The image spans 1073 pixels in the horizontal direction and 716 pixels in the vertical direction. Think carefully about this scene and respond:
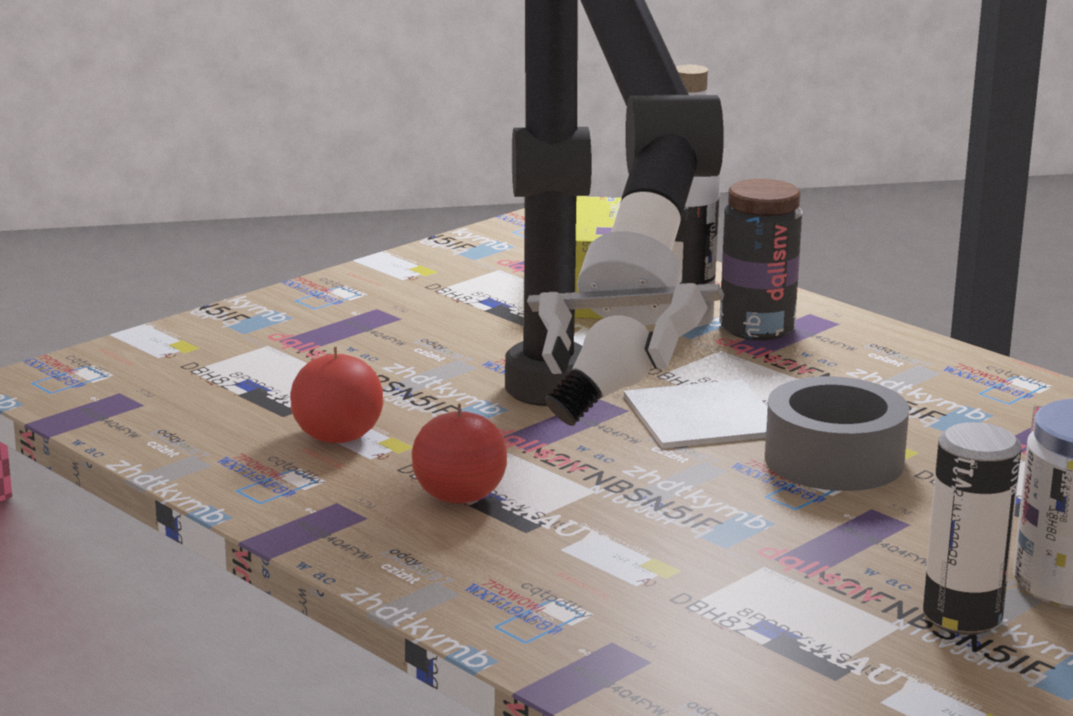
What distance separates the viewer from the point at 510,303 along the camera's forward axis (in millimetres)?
1942

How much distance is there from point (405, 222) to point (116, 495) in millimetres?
2665

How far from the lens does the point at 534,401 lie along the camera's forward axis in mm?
1723

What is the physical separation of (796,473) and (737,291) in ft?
0.964

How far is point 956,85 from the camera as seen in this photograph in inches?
175.54

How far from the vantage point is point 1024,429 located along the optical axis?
1694 mm

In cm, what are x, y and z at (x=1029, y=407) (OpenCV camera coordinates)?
(40.8, 4.1, 173.5)

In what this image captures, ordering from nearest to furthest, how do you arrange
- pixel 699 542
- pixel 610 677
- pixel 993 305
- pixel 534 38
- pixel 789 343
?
pixel 610 677
pixel 699 542
pixel 534 38
pixel 789 343
pixel 993 305

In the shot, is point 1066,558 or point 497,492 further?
point 497,492

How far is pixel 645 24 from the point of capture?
147.2 centimetres

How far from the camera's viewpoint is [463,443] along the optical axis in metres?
1.526

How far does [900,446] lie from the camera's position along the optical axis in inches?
62.98

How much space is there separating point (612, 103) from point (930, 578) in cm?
300.9

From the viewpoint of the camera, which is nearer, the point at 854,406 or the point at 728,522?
the point at 728,522

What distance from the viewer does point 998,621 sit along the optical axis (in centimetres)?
139.3

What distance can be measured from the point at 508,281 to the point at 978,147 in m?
1.477

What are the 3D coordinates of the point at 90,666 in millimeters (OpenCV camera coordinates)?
(-562, 389, 2645)
